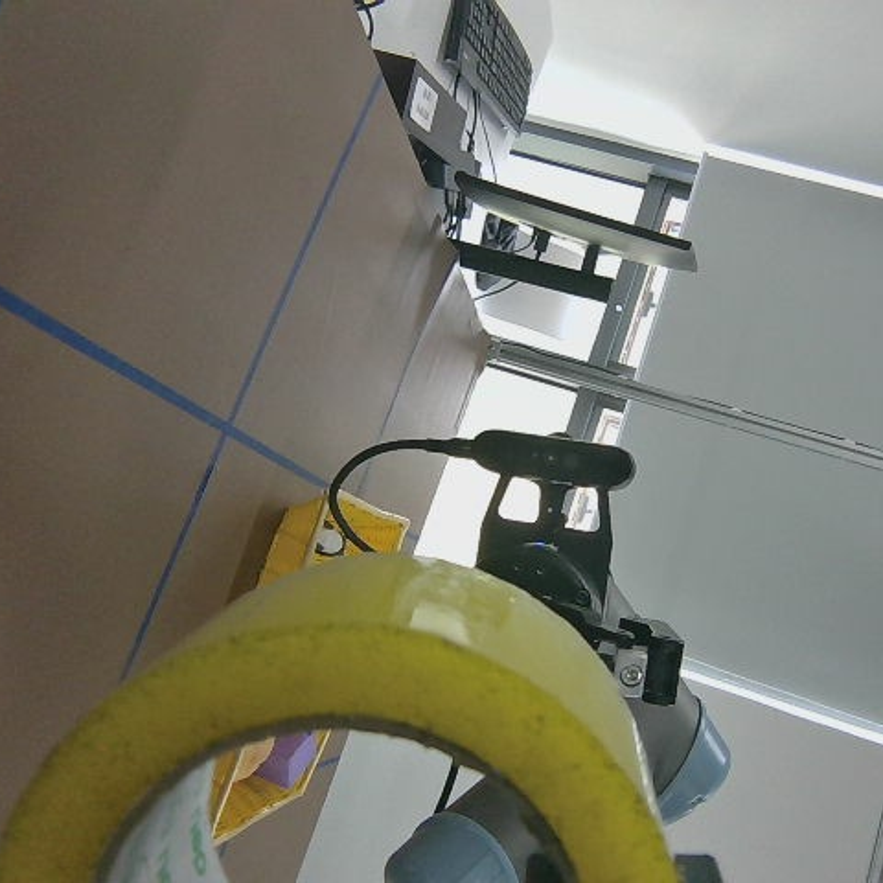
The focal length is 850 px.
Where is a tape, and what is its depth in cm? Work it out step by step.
Position in the image: (425, 652)
Endpoints: (85, 719), (631, 719)
Span in the image = 631 - 85 = 546 px
Real span ≈ 8.4 cm
Distance = focal length · real span / span in the image = 850 · 8.4 / 546 = 13.1 cm
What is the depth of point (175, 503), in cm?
74.2
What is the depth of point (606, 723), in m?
0.131
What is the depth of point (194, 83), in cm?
60.5
